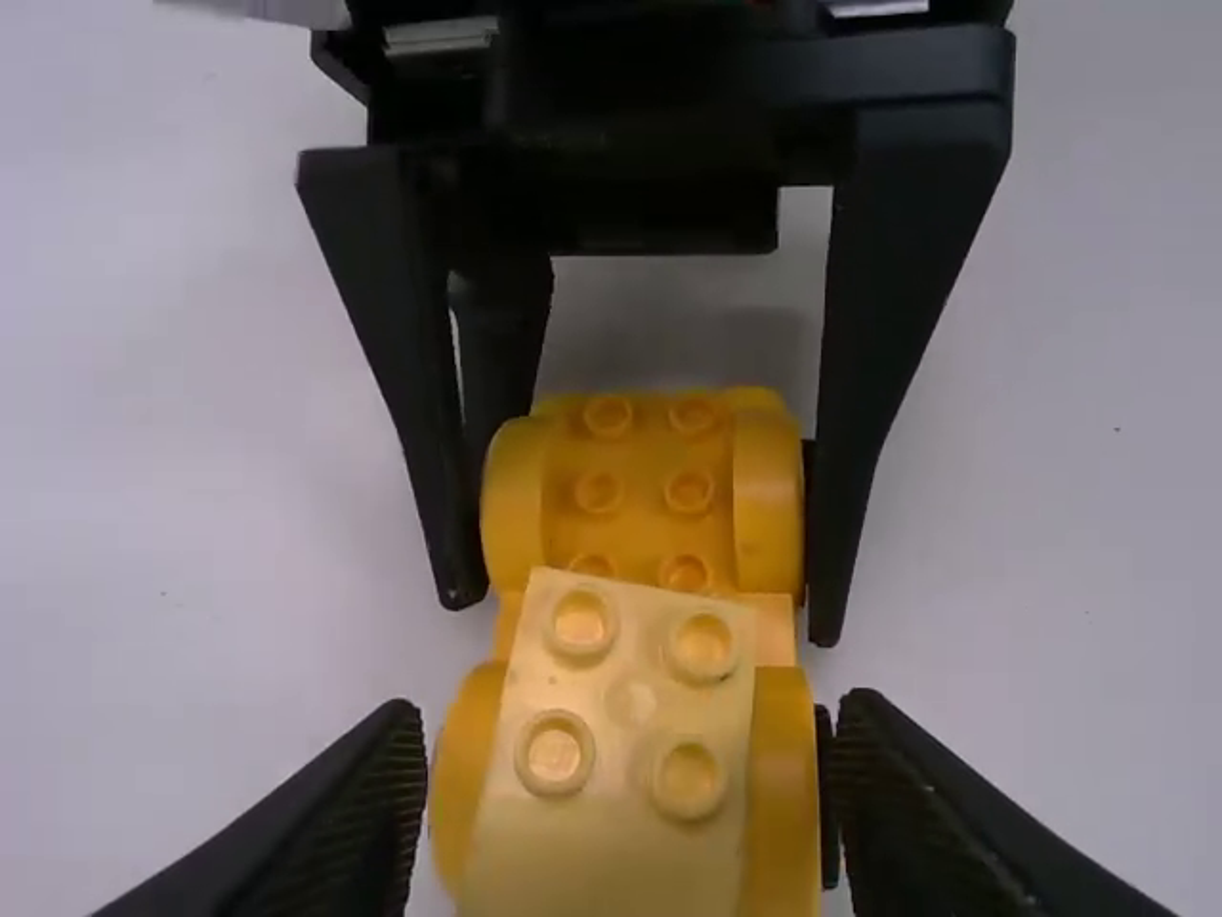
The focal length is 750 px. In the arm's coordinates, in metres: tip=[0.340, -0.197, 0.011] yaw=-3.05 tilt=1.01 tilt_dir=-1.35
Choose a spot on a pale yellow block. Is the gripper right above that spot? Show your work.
Pale yellow block: at (617, 736)
Spot straight below the gripper: (631, 736)
Error right in the picture: about -0.001 m
Error up in the picture: about -0.001 m
Picture right, in the arm's axes = (cos(yaw), sin(yaw)) = (cos(-3.05), sin(-3.05)) = (-0.996, -0.091)
Picture up, in the arm's axes = (-sin(yaw), cos(yaw)) = (0.091, -0.996)
Move = error right * picture right + error up * picture up = -0.001 * (-0.996, -0.091) + (-0.001) * (0.091, -0.996) = (0.001, 0.001) m
Goal = tip + move = (0.340, -0.197) + (0.001, 0.001) = (0.341, -0.196) m
Length of the move = sqrt(0.001^2 + 0.001^2) = 0.001 m
Lined up (within 0.02 m)? 0.001 < 0.02, so yes
